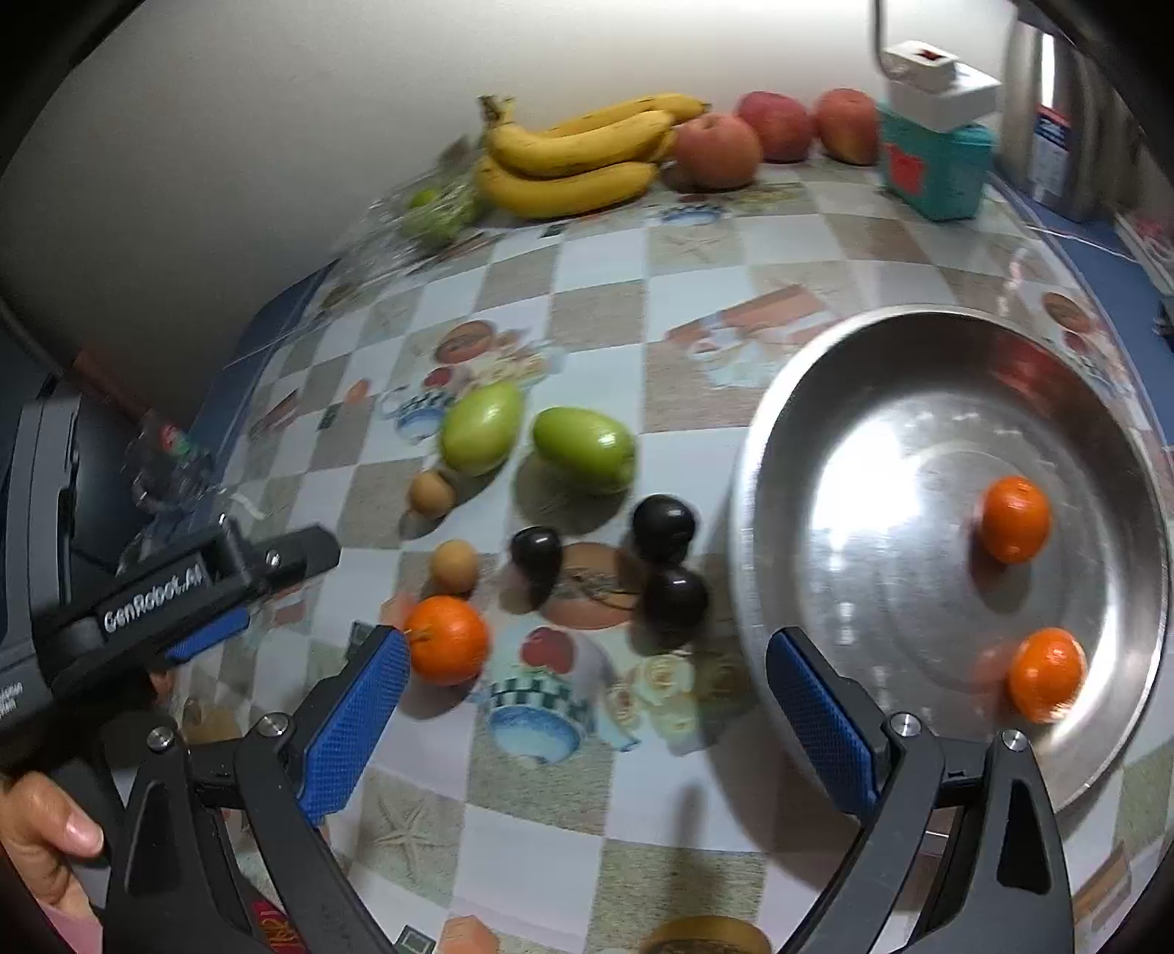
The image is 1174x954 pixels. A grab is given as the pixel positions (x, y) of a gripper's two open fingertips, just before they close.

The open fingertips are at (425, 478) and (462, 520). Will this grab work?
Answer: Yes

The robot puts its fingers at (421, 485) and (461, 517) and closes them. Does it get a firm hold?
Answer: Yes

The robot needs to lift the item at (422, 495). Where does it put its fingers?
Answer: [[418, 468], [476, 525]]

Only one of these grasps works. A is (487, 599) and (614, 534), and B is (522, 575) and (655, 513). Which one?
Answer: A

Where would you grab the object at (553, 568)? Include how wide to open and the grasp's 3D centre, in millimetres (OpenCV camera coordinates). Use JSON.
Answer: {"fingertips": [[517, 602], [577, 519]], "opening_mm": 46, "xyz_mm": [-17, 25, 200]}

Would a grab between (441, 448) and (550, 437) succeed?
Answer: No

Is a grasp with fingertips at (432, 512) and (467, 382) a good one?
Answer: No

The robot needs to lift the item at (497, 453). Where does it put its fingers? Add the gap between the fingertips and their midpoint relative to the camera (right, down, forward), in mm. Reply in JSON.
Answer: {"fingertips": [[478, 516], [507, 376]], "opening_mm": 89, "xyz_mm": [-49, -35, 237]}

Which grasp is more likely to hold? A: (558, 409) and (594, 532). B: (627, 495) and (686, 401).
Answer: A

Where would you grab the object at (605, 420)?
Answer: [[558, 509], [617, 415]]

